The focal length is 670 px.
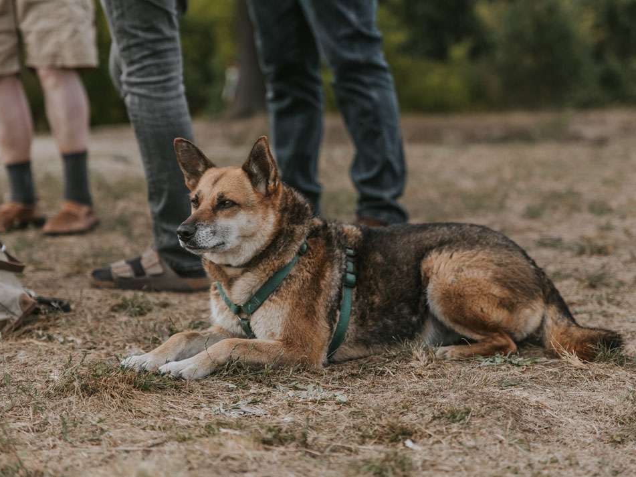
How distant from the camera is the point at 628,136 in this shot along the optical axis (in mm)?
14588

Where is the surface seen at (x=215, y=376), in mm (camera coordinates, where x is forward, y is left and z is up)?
(2770, 422, -568)

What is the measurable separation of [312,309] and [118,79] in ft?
7.20

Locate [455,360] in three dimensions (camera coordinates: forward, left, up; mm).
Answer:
(3000, -620, -547)

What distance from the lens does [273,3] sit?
4475 mm

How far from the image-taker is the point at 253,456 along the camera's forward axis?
2.03 meters

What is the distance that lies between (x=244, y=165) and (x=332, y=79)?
1.71 m

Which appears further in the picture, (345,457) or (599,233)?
(599,233)

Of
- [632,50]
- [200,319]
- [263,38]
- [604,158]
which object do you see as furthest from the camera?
[632,50]

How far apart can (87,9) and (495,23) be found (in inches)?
897

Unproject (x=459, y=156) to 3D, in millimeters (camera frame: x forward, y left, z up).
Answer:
(10933, -2313, 1348)

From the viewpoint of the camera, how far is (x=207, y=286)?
4.05 metres

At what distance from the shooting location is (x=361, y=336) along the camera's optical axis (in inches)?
122

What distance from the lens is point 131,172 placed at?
349 inches

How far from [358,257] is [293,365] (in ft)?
2.09

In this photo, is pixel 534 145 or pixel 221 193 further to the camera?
pixel 534 145

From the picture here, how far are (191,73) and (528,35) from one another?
13.8 metres

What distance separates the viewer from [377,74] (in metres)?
4.37

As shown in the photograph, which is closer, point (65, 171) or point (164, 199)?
point (164, 199)

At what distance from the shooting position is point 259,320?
2.95 metres

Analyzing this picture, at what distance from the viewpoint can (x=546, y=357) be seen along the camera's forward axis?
3060 millimetres

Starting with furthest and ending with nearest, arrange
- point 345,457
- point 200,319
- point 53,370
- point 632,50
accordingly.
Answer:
1. point 632,50
2. point 200,319
3. point 53,370
4. point 345,457

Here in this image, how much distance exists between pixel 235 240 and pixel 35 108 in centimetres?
2113
